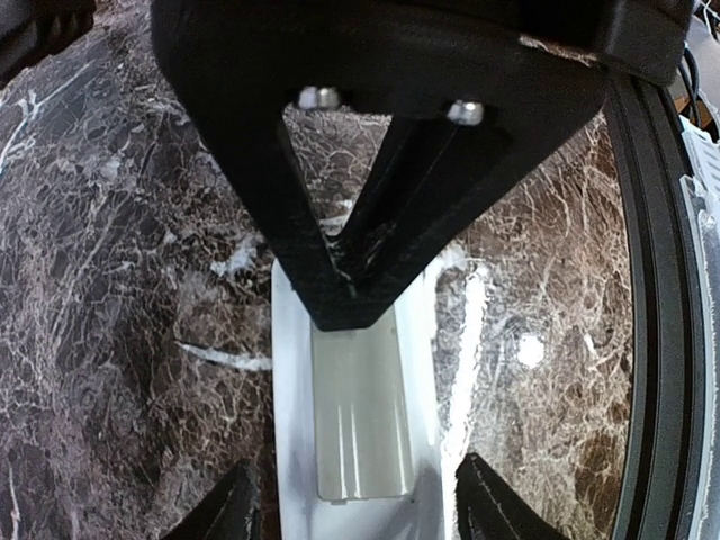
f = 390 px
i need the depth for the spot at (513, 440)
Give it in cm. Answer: It's about 12 cm away.
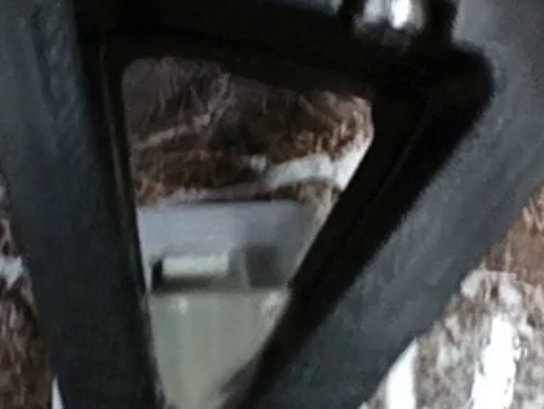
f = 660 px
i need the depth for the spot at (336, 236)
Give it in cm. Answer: It's about 8 cm away.
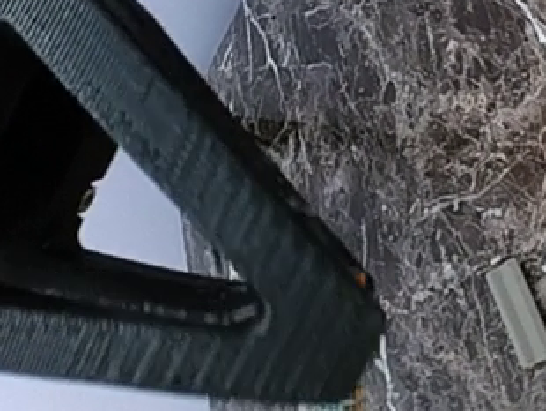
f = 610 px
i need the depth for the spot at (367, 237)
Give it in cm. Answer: It's about 43 cm away.
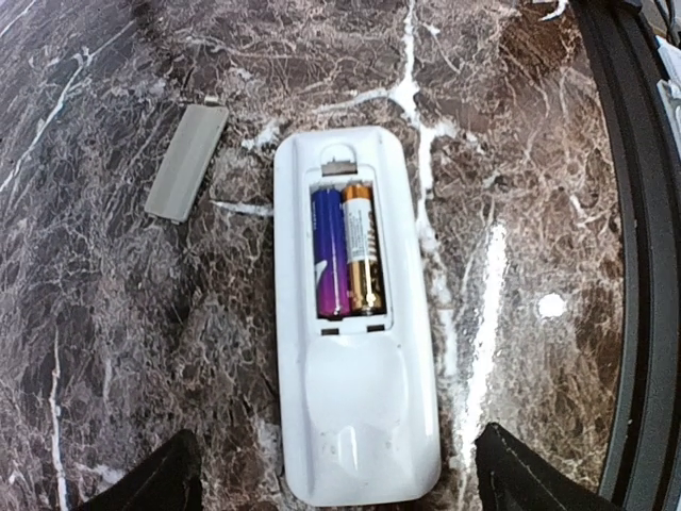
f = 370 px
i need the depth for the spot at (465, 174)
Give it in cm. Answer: It's about 14 cm away.
